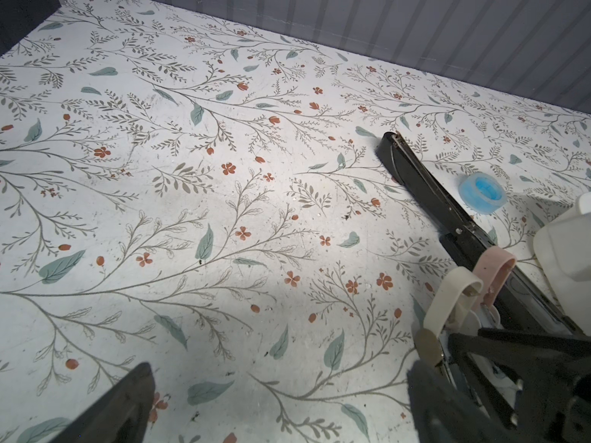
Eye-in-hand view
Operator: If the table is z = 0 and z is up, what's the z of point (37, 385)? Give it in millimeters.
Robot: Approx. 0 mm
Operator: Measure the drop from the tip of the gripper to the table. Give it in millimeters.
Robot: Approx. 111 mm
